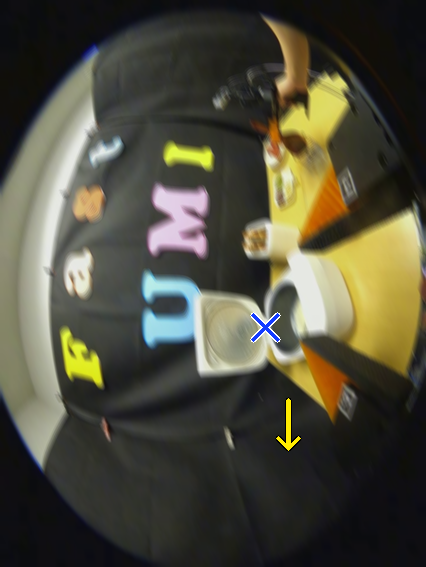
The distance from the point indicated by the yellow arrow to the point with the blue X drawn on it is 26.6 inches.
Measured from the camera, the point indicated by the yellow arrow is 22.6 inches away.
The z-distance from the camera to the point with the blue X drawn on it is 23.5 inches.
